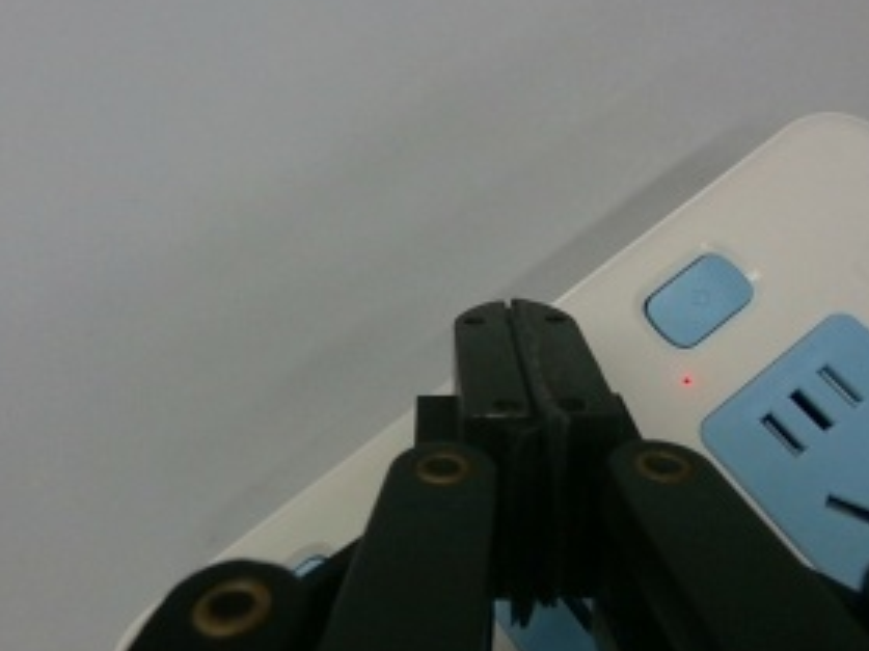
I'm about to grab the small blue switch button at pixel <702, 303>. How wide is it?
Approx. 1.2 centimetres.
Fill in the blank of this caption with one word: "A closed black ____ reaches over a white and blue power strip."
Gripper
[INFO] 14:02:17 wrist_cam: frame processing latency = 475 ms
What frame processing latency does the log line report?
475 ms
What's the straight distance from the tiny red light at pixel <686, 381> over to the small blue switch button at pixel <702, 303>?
Approx. 1.5 centimetres.
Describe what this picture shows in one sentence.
A black robotic gripper with its jaws closed is seen above a white power strip with blue sockets and buttons, lying on a plain gray surface.
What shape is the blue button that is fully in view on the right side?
It is a rectangle with rounded corners.
